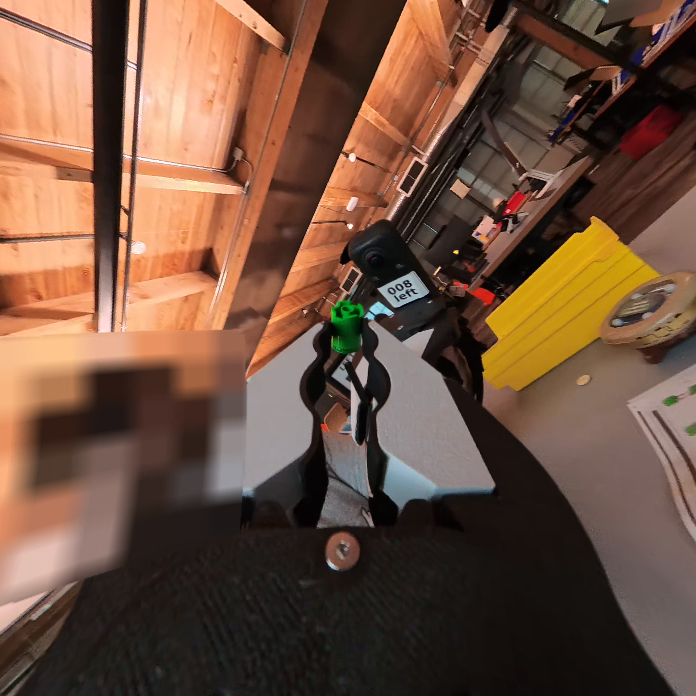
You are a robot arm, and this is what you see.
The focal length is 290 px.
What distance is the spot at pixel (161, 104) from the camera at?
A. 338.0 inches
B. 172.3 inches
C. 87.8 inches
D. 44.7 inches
C
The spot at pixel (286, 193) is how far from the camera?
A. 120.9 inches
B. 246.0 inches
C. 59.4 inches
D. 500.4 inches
A
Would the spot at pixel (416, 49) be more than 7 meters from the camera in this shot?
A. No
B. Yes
A
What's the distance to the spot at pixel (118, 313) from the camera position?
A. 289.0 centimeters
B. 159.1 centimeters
A
